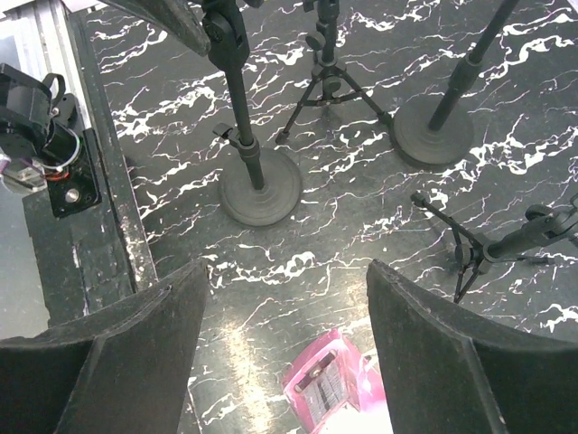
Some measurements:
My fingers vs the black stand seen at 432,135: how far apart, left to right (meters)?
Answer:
0.189 to the right
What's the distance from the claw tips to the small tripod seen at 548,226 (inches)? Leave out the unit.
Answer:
8.6
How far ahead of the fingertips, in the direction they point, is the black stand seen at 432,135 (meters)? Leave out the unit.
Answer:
0.307
